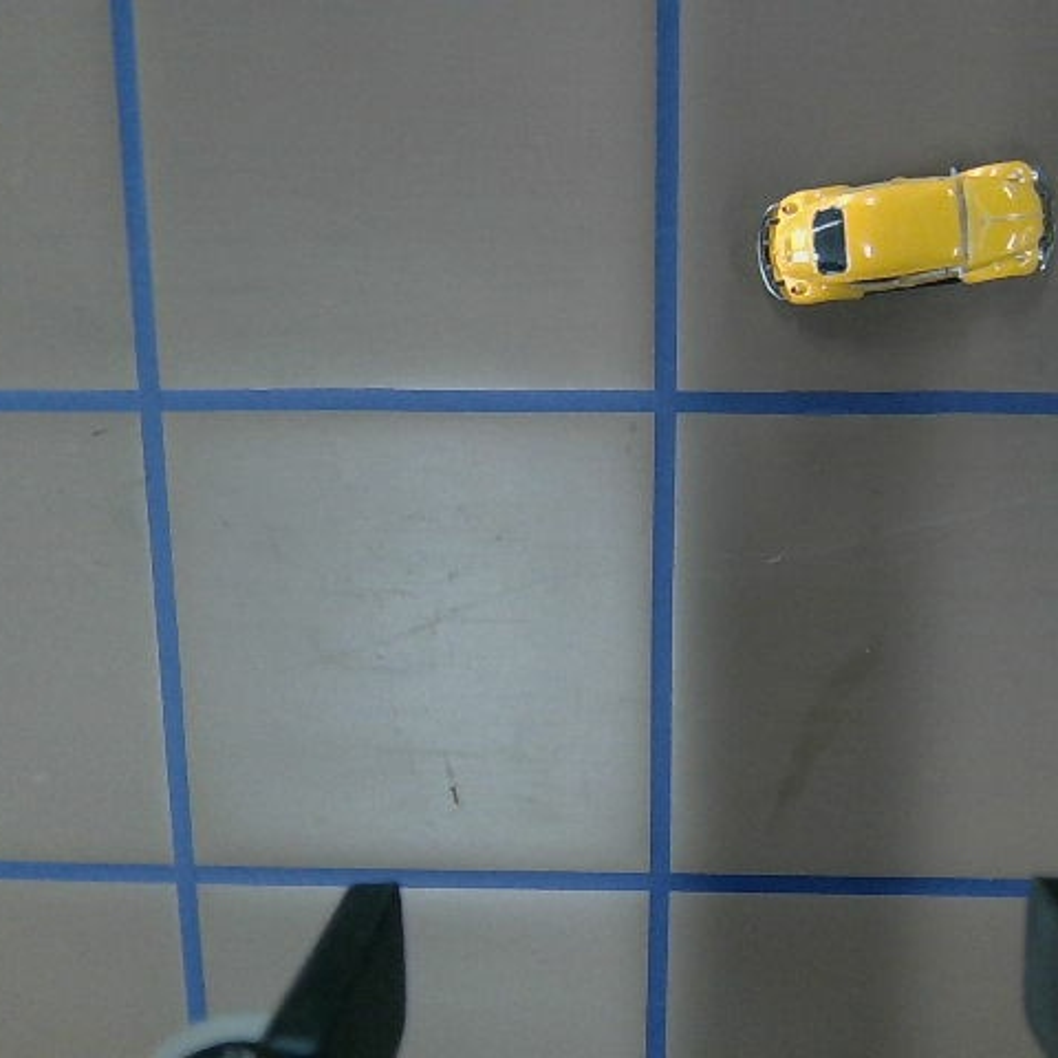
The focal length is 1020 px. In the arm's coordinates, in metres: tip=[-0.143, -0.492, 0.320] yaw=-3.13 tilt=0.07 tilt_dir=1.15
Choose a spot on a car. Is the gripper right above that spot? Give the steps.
Car: at (977, 225)
Going straight down, the gripper lands at: (688, 541)
Gap right in the image ~ 0.118 m
Gap up in the image ~ 0.138 m
Image right, in the arm's axes = (cos(yaw), sin(yaw)) = (cos(-3.13), sin(-3.13)) = (-1.000, -0.012)
Image up, in the arm's axes = (-sin(yaw), cos(yaw)) = (0.012, -1.000)
Move = gap right * image right + gap up * image up = 0.118 * (-1.000, -0.012) + 0.138 * (0.012, -1.000) = (-0.116, -0.139) m
Goal = tip + move = (-0.143, -0.492) + (-0.116, -0.139) = (-0.259, -0.631) m
Distance to move = sqrt((-0.116)**2 + (-0.139)**2) = 0.181 m
Lined up (within 0.02 m)? 0.181 >= 0.02, so no
